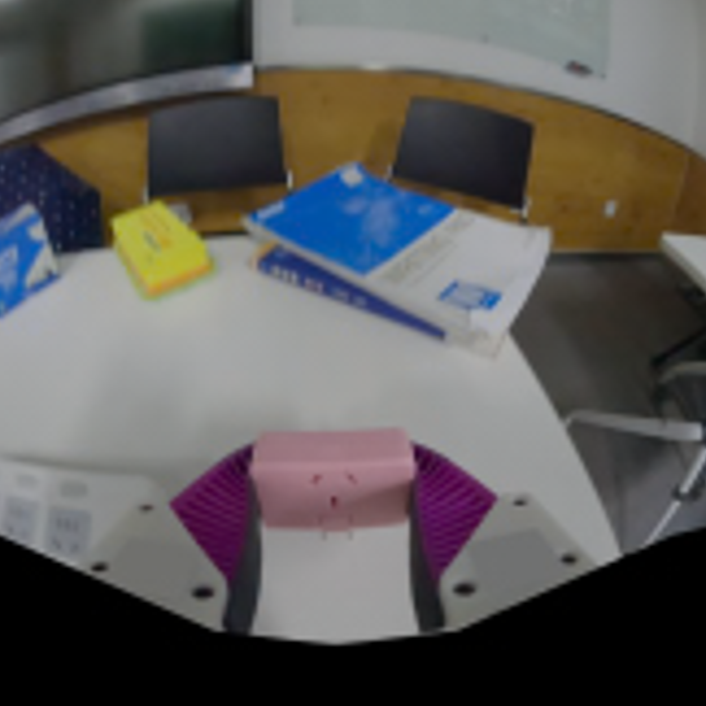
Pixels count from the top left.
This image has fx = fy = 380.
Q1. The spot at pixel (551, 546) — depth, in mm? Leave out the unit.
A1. 78

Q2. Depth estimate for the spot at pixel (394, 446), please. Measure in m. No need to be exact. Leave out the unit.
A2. 0.13

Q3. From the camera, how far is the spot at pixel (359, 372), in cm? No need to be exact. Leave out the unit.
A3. 30

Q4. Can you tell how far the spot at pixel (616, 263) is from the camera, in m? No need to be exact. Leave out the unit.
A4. 2.04

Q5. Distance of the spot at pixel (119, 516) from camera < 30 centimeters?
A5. yes

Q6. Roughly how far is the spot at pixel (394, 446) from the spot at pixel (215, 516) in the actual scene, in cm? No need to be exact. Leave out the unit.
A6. 7

